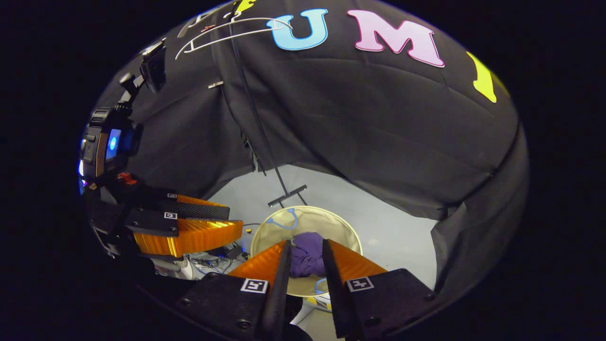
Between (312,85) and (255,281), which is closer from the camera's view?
(255,281)

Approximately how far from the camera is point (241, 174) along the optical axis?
48.53 inches

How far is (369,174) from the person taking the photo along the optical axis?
0.808 metres

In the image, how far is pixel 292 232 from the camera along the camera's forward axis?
0.607m

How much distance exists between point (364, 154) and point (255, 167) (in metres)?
0.901

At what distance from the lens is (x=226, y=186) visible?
1.207 m

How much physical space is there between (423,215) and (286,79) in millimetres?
1192

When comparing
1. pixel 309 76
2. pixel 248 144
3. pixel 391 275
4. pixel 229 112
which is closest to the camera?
pixel 391 275

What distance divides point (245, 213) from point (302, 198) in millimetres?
435

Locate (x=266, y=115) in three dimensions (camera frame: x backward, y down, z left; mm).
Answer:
(-870, -423, 241)

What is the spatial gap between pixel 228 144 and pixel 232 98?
1.299 feet

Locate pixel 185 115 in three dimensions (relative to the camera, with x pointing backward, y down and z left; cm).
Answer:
(-69.3, -44.8, 79.4)

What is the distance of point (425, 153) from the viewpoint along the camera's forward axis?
1.647ft

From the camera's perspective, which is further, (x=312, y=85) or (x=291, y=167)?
(x=291, y=167)

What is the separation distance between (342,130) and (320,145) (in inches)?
7.33

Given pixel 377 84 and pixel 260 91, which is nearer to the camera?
pixel 377 84

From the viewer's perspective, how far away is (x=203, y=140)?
891mm

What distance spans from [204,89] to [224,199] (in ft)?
3.196

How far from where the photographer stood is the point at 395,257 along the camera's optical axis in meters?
0.599

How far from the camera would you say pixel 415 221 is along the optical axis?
0.722 m

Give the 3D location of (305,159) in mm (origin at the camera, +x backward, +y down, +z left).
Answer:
(-1085, -120, -7)

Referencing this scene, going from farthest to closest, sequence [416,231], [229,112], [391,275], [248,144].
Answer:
1. [248,144]
2. [229,112]
3. [416,231]
4. [391,275]

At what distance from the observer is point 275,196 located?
1.032 m
